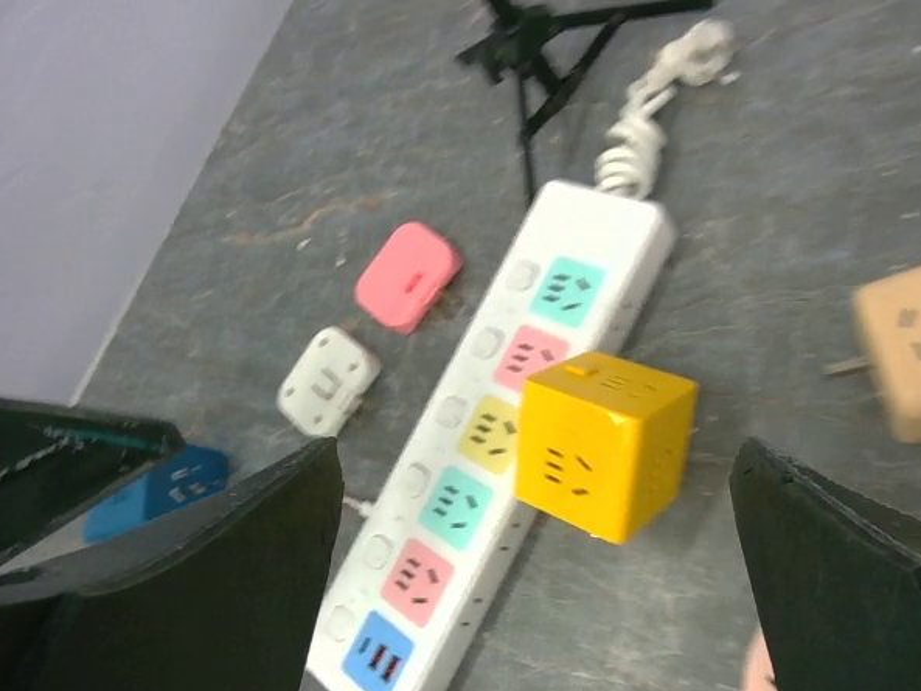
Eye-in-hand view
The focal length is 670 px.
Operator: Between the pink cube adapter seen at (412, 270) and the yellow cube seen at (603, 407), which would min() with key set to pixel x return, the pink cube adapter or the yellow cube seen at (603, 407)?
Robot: the pink cube adapter
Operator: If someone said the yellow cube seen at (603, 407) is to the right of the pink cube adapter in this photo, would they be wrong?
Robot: no
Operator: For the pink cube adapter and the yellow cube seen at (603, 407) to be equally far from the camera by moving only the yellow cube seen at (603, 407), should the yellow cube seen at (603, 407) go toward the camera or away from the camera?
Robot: away from the camera
